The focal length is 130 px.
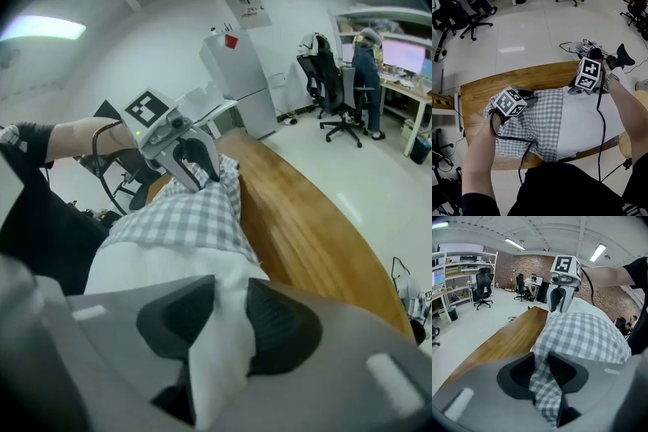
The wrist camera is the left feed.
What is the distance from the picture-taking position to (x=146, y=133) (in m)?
0.182

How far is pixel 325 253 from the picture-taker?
0.487 ft

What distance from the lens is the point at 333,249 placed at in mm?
144

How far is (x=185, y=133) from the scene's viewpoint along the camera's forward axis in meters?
0.213

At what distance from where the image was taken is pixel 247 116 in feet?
4.447

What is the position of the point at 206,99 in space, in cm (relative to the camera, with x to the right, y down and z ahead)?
(-11.3, -103.0, 89.9)

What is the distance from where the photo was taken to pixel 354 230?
0.136 m

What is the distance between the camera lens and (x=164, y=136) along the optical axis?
0.201 m

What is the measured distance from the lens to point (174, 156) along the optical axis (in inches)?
8.75

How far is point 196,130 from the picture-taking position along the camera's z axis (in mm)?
222
